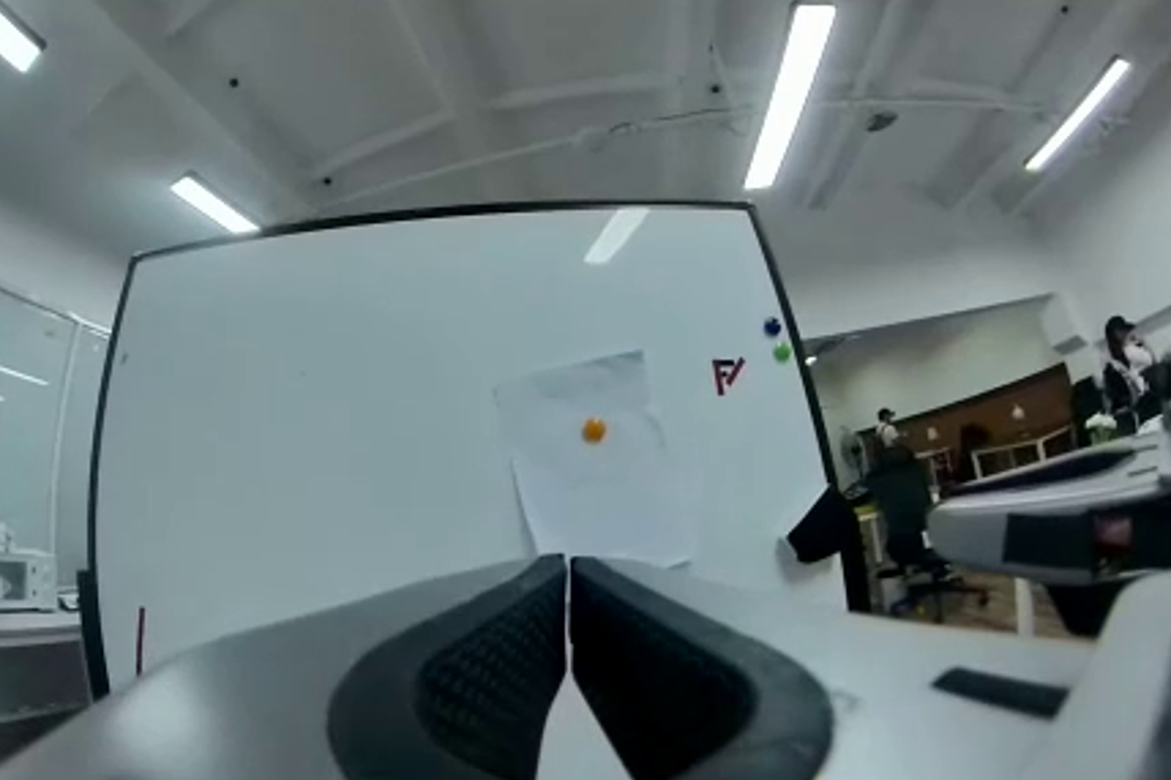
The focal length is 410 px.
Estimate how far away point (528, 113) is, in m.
2.94
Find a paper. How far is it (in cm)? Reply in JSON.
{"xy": [588, 462], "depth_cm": 55.7}
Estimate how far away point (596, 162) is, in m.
3.44
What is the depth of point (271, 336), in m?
0.57
